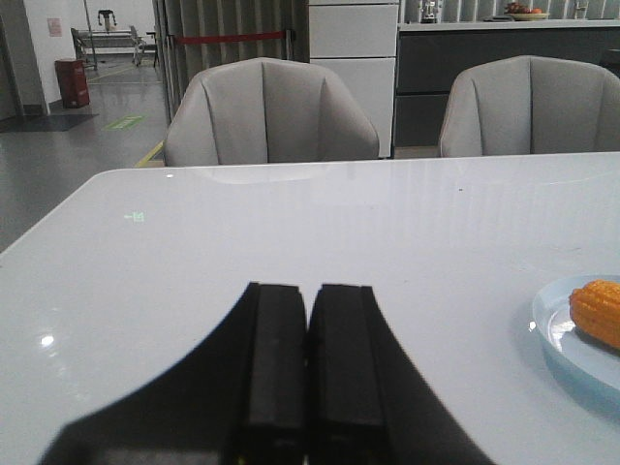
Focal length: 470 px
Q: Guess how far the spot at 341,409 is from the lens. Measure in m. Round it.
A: In camera coordinates, the spot at 341,409 has a depth of 0.07 m.
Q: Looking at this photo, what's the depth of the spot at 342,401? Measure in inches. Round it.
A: The distance between the lens and the spot at 342,401 is 3 in.
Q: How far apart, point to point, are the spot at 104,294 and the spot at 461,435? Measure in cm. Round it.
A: The straight-line distance between the spot at 104,294 and the spot at 461,435 is 48 cm.
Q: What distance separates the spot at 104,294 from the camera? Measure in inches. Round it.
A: In this image, the depth of the spot at 104,294 is roughly 19 in.
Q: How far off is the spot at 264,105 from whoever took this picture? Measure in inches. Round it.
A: The depth of the spot at 264,105 is 45 in.
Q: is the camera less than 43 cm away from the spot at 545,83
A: No.
